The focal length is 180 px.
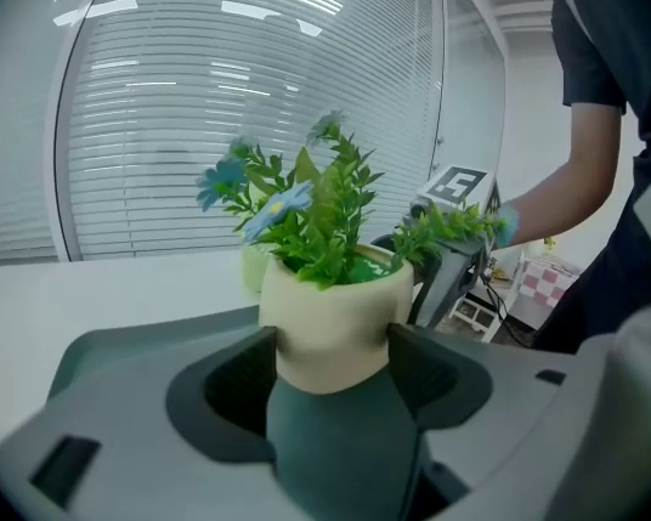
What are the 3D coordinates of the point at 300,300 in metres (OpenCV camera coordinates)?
(-0.011, 0.018, 0.081)

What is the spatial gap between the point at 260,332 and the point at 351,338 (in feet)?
0.139

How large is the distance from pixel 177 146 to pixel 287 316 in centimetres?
35.7

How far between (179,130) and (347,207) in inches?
13.82

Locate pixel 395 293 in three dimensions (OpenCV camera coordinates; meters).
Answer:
(0.034, 0.017, 0.087)

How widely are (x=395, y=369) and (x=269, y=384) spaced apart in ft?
0.201

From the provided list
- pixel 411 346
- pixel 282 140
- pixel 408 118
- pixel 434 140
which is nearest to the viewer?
pixel 411 346

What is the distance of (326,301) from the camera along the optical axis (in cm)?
7.7

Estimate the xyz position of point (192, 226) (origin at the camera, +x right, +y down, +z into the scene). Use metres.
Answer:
(-0.259, -0.061, 0.308)

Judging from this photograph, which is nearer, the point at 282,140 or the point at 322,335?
the point at 322,335

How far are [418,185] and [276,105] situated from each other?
486 mm

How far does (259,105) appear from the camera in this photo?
0.260 metres

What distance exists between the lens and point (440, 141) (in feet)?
1.610

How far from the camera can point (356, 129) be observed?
362mm

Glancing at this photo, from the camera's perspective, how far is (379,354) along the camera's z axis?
3.74 inches

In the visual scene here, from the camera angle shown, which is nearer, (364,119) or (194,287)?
(194,287)

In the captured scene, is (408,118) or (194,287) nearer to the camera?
(194,287)

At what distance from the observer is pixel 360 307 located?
79mm

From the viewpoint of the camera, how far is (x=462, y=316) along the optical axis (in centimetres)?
116.1

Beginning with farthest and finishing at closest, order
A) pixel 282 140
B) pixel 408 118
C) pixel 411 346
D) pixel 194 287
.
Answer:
pixel 408 118
pixel 282 140
pixel 194 287
pixel 411 346

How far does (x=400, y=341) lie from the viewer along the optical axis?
0.079 metres

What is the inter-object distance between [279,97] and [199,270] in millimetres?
355

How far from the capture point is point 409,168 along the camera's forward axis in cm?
48.7
